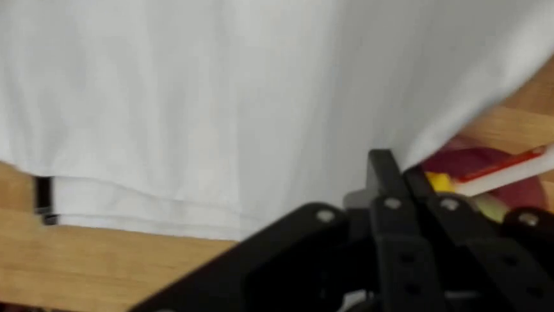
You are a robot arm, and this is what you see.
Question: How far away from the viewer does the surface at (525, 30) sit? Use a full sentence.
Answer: From where the picture was taken, the surface at (525, 30) is about 13.4 cm away.

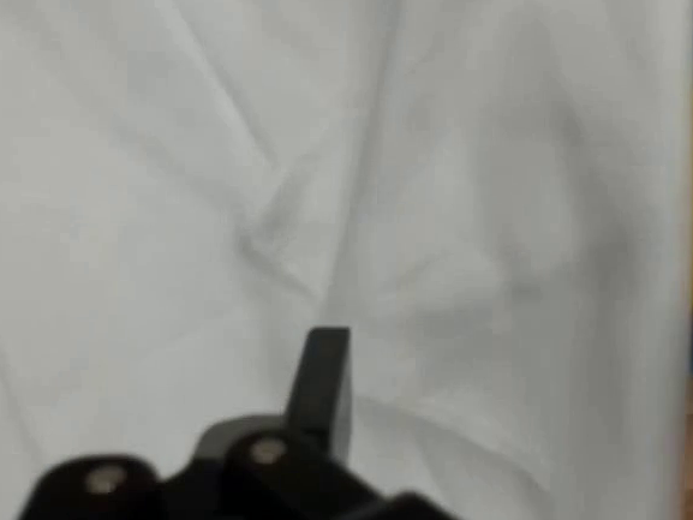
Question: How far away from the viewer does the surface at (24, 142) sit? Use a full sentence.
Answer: From where the picture was taken, the surface at (24, 142) is about 29.4 cm away.

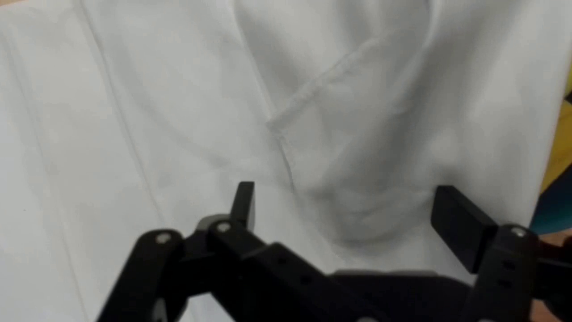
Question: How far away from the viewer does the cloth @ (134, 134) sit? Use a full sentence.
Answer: From where the picture was taken, the cloth @ (134, 134) is about 23.4 cm away.

